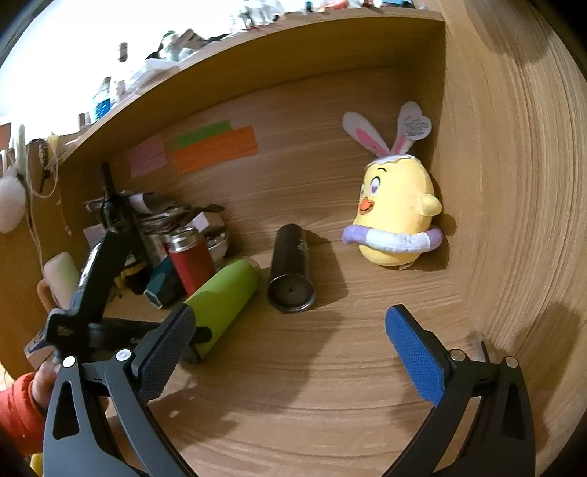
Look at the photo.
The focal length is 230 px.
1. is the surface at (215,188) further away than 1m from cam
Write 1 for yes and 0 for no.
0
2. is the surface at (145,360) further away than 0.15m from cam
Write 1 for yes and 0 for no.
0
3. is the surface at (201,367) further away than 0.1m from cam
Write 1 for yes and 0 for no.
1
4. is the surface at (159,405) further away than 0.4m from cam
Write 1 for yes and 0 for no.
0
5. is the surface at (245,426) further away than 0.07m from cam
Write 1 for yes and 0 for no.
1
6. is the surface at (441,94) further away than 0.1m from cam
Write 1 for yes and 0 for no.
1
